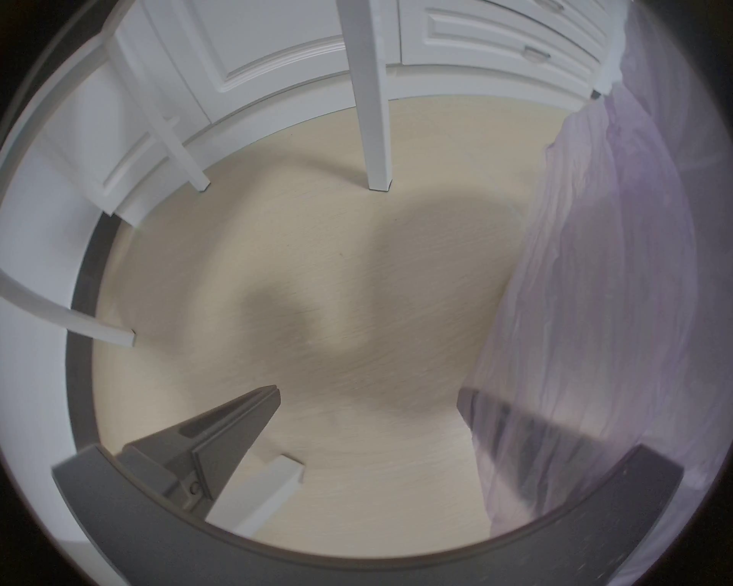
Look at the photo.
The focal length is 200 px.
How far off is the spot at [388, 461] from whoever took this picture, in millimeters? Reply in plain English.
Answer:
The spot at [388, 461] is at a depth of 135 mm.
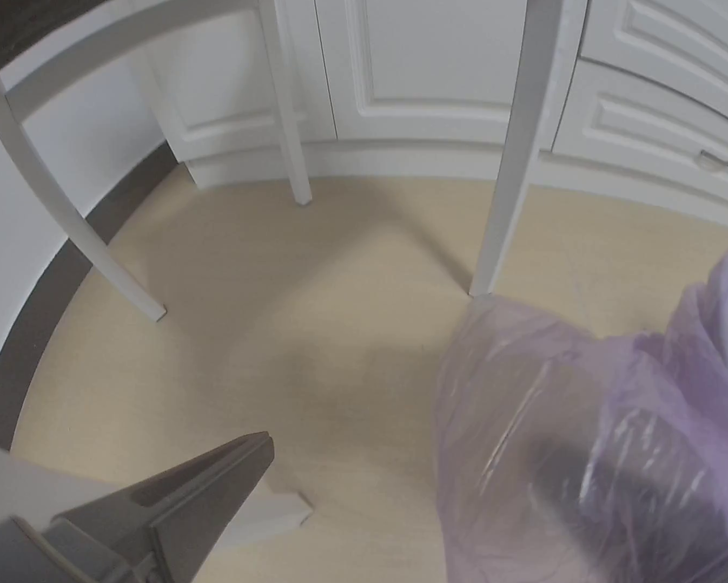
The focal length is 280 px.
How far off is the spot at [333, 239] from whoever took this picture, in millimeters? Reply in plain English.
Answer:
The spot at [333, 239] is at a depth of 456 mm.
